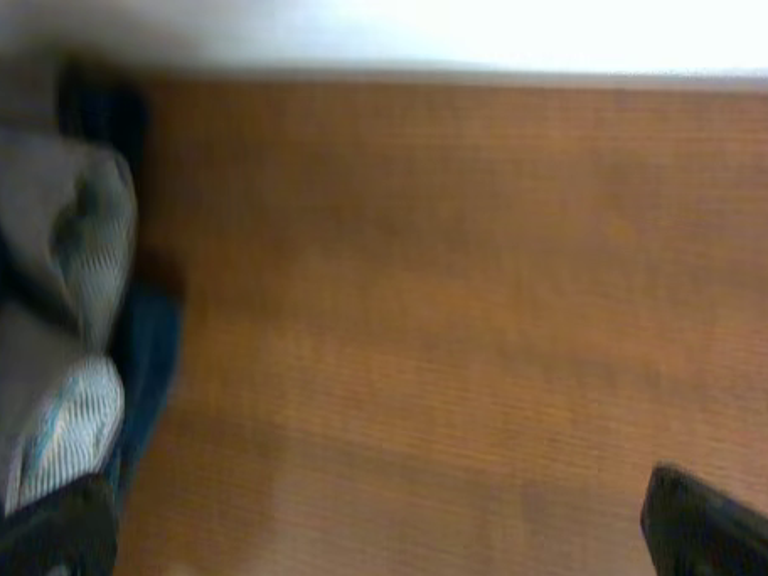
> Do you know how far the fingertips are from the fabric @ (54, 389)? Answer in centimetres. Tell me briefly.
From the end effector fingertips to the fabric @ (54, 389) it is 13.1 cm.
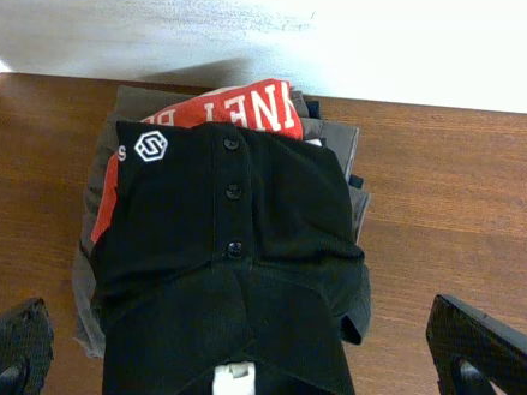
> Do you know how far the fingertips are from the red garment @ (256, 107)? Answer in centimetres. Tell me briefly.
From the end effector fingertips to the red garment @ (256, 107) it is 26.8 cm.
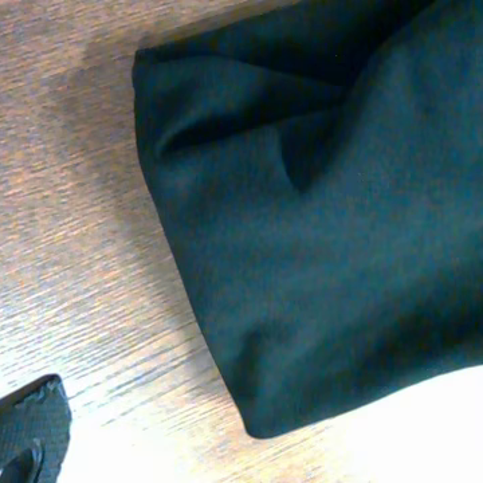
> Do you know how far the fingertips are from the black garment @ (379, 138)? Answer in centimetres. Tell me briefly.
From the end effector fingertips to the black garment @ (379, 138) it is 10.1 cm.
